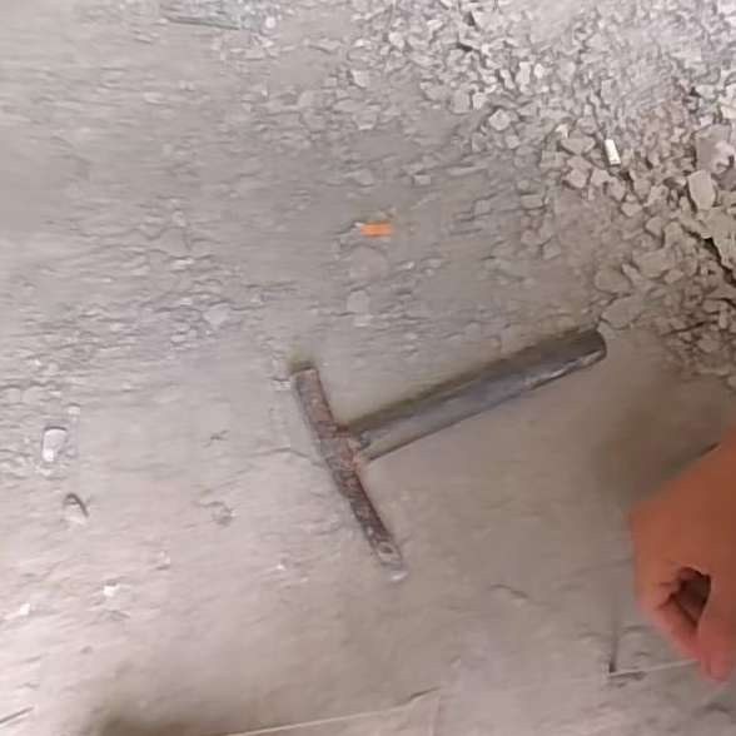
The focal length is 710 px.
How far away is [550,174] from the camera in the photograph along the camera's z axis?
0.654 m

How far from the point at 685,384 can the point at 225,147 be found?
454 mm

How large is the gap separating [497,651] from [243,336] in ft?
0.991

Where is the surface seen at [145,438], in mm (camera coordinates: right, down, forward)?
(-166, 53, 532)

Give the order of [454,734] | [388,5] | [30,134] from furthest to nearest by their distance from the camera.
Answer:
[388,5]
[30,134]
[454,734]

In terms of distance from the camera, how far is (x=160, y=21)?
2.405ft

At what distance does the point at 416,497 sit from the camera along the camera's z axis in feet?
1.704

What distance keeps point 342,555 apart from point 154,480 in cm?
14.7

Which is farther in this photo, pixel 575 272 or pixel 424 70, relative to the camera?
pixel 424 70

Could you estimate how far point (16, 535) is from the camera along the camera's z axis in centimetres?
49.6

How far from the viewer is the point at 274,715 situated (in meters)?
0.447

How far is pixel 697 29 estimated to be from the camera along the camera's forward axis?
75.1 cm

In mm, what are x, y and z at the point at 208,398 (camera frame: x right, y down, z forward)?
(-123, 24, 548)

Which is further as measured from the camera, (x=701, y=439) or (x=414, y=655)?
(x=701, y=439)

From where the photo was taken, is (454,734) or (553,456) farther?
(553,456)

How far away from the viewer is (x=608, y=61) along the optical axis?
727 mm

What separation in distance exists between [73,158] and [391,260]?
0.309m

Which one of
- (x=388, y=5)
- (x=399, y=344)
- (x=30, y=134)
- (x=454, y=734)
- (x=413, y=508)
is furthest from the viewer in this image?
(x=388, y=5)

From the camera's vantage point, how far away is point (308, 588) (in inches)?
19.09

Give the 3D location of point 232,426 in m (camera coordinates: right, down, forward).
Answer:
(-0.103, 0.044, 0.539)

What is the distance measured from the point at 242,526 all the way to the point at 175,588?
0.197 ft

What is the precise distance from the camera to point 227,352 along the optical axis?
22.32 inches

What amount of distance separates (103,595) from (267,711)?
13.5 cm
